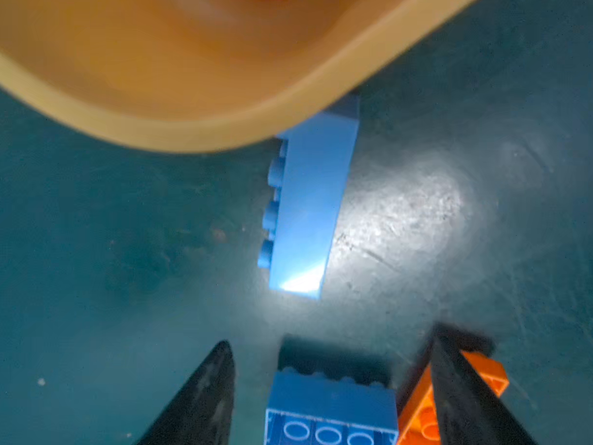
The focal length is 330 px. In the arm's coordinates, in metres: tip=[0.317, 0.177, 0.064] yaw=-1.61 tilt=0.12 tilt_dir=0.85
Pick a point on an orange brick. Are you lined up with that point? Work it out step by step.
Orange brick: at (419, 427)
Going straight down, the gripper lands at: (335, 250)
Error right in the picture ≈ 0.048 m
Error up in the picture ≈ -0.096 m
Picture right, in the arm's axes = (cos(yaw), sin(yaw)) = (cos(-1.61), sin(-1.61)) = (-0.039, -0.999)
Picture up, in the arm's axes = (-sin(yaw), cos(yaw)) = (0.999, -0.039)
Move = error right × picture right + error up × picture up = 0.048 × (-0.039, -0.999) + (-0.096) × (0.999, -0.039) = (-0.098, -0.044) m
Target = tip + move = (0.317, 0.177) + (-0.098, -0.044) = (0.219, 0.133) m
Distance to move = √((-0.098)² + (-0.044)²) = 0.107 m
Lined up (within 0.02 m)? 0.107 ≥ 0.02, so no
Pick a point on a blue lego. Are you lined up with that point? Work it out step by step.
Blue lego: at (331, 420)
Going straight down, the gripper lands at: (335, 250)
Error right in the picture ≈ 0.001 m
Error up in the picture ≈ -0.074 m
Picture right, in the arm's axes = (cos(yaw), sin(yaw)) = (cos(-1.61), sin(-1.61)) = (-0.039, -0.999)
Picture up, in the arm's axes = (-sin(yaw), cos(yaw)) = (0.999, -0.039)
Move = error right × picture right + error up × picture up = 0.001 × (-0.039, -0.999) + (-0.074) × (0.999, -0.039) = (-0.074, 0.002) m
Target = tip + move = (0.317, 0.177) + (-0.074, 0.002) = (0.243, 0.179) m
Distance to move = √((-0.074)² + 0.002²) = 0.074 m
Lined up (within 0.02 m)? 0.074 ≥ 0.02, so no
